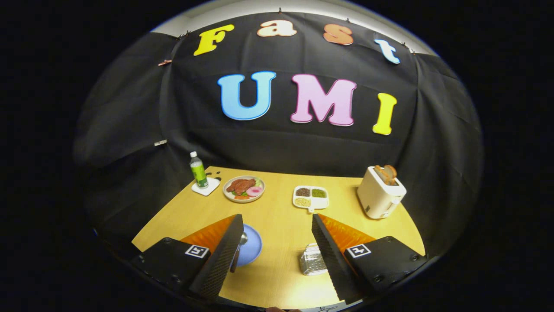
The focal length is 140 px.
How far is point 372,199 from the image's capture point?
44.5 cm

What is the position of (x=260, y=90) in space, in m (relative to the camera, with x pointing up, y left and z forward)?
(0.431, 0.108, 0.655)

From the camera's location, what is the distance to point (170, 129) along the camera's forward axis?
0.775 m

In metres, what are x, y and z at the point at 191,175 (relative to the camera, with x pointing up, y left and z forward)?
(-0.125, 0.721, 0.986)

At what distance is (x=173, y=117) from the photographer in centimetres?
75.2

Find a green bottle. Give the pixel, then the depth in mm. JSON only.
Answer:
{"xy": [198, 170], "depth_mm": 615}

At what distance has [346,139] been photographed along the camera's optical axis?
0.729 meters

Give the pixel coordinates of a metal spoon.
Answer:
[242, 242]

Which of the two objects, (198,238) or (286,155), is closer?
(198,238)

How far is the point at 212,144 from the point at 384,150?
1.104 meters

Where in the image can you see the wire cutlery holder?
(310,259)

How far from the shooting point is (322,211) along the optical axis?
524 millimetres

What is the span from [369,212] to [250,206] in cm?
49.1

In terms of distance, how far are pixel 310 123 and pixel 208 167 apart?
76.4 centimetres

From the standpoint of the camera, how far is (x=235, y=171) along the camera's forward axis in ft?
2.861

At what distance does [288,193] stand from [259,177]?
232 mm

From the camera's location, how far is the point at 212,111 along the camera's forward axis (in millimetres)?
733

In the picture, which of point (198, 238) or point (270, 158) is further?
point (270, 158)

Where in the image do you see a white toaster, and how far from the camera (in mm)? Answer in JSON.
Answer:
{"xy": [380, 192], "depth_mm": 405}

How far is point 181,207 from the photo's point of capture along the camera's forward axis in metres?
0.502

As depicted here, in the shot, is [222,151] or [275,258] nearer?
[275,258]

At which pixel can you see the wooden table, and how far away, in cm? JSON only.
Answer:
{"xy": [281, 216], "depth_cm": 50.8}
